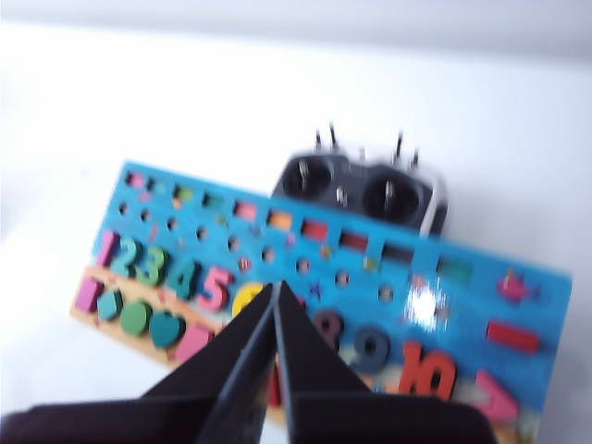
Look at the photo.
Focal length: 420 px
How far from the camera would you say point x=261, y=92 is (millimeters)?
It's 588mm away.
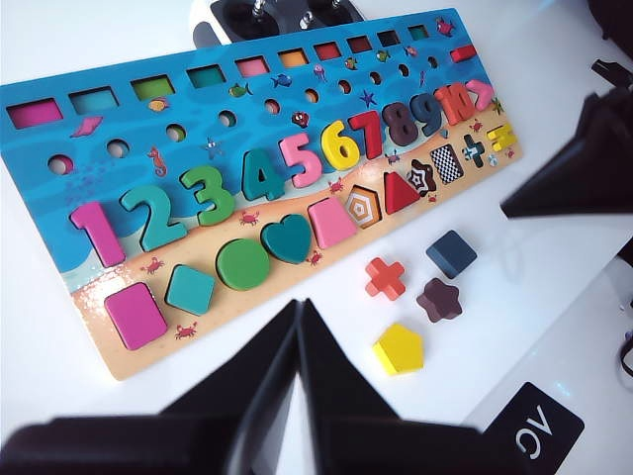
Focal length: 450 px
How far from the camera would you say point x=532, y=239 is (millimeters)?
It's 432mm away.
